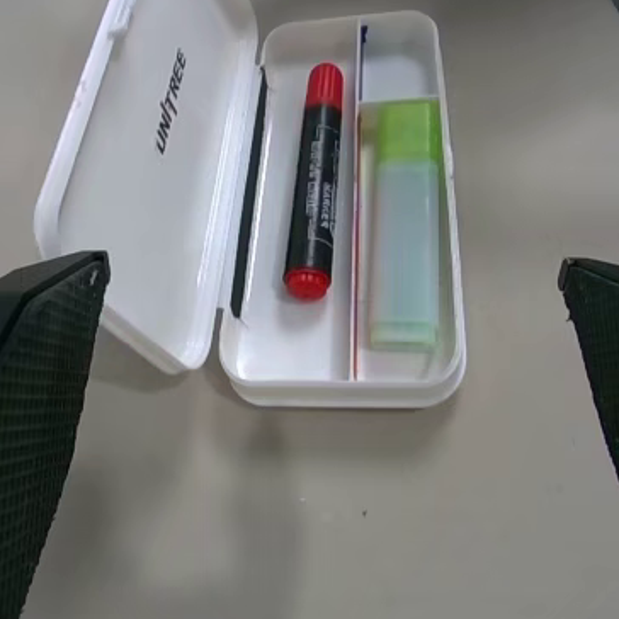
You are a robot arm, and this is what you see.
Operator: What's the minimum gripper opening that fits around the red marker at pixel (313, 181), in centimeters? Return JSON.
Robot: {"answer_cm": 1.7}
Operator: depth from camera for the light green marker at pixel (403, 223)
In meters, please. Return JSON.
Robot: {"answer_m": 0.271}
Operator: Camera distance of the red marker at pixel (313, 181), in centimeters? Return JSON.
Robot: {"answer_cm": 27.7}
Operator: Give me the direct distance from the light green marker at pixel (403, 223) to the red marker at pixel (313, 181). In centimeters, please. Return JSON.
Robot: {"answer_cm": 4.1}
